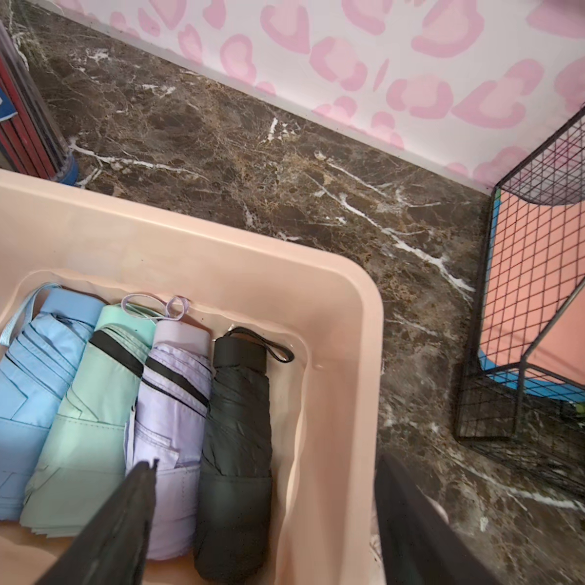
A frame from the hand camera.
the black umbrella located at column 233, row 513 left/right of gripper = left
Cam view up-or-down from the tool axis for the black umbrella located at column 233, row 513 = down
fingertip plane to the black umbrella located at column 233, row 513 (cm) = 8
